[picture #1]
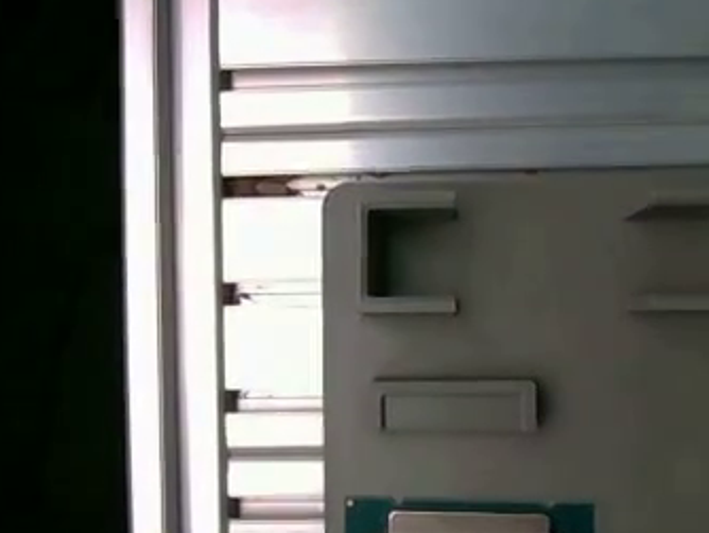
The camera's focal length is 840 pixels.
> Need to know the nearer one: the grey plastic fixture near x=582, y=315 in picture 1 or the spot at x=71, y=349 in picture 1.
the grey plastic fixture near x=582, y=315 in picture 1
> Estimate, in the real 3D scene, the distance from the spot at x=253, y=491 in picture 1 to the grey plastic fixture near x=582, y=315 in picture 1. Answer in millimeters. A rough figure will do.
~137 millimetres
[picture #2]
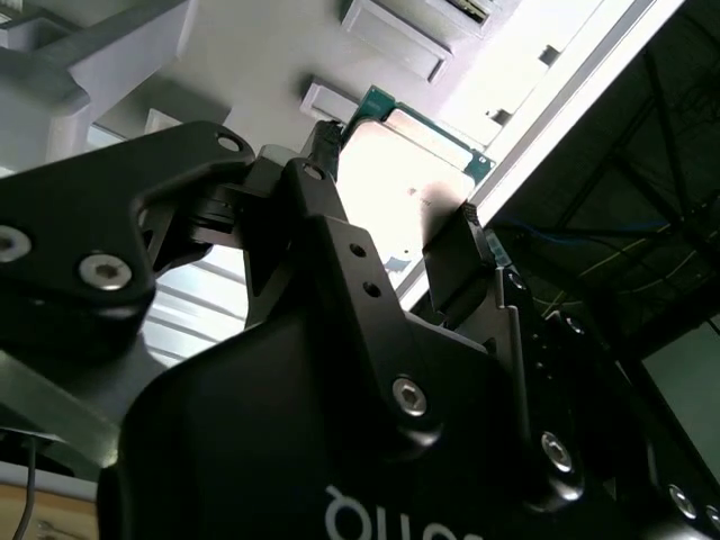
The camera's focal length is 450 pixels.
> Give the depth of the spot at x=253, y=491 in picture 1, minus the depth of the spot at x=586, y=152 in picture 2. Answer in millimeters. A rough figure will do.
-814 millimetres
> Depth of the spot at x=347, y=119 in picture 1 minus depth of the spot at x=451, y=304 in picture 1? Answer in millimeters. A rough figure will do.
~53 millimetres
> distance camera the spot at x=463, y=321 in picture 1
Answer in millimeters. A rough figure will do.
~300 millimetres
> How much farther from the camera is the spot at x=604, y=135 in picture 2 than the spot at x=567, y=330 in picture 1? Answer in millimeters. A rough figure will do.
802 millimetres
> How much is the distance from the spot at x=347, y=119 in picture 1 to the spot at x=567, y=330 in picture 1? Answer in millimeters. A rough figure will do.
~112 millimetres
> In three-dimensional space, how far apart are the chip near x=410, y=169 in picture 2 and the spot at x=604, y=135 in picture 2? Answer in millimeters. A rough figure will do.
~1168 millimetres
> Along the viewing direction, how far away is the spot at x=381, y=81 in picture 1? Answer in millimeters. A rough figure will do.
~315 millimetres
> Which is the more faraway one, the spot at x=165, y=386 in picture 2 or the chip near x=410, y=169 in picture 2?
the chip near x=410, y=169 in picture 2
